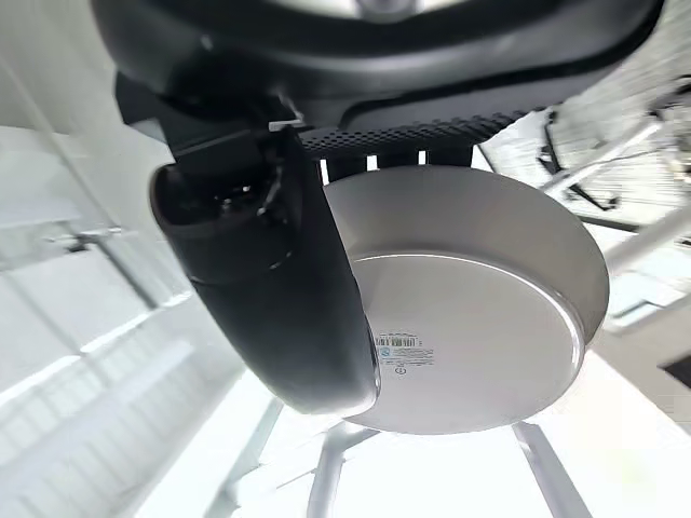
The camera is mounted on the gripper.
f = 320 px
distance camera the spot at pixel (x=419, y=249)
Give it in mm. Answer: 123
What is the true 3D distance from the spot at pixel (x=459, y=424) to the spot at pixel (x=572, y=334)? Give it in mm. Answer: 87
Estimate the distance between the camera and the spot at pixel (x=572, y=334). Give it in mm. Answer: 133
